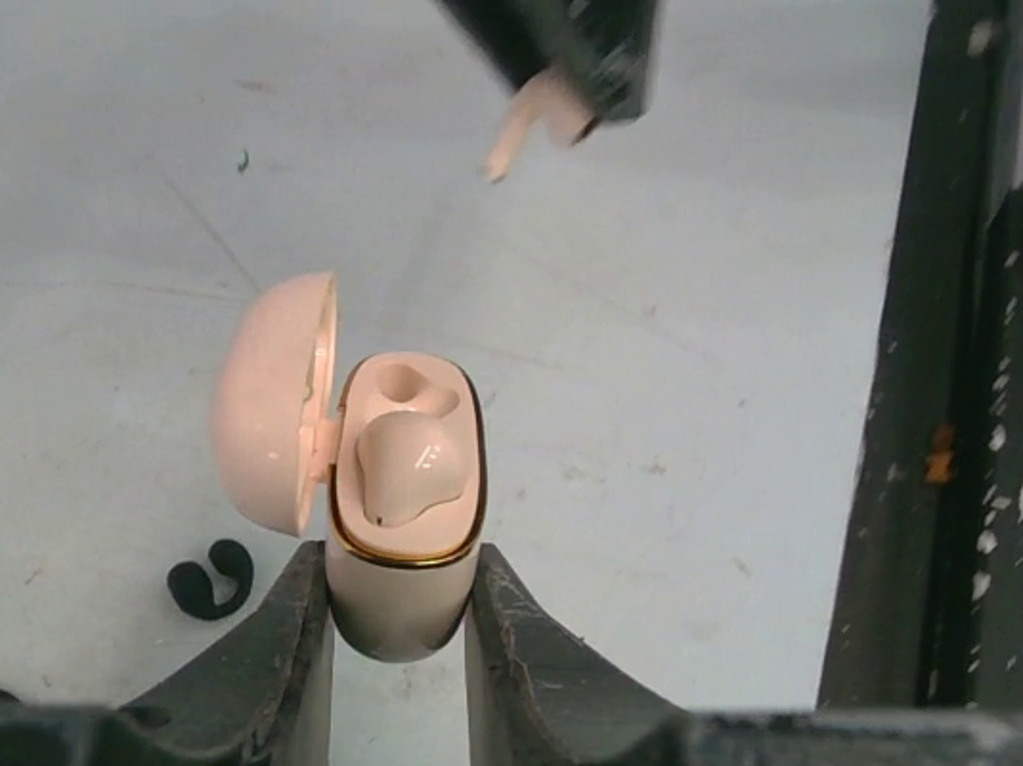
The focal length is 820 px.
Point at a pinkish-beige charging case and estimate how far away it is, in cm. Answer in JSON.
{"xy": [391, 453], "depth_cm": 10.9}
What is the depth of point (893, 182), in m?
0.288
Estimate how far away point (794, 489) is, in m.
0.246
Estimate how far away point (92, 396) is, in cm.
30.6
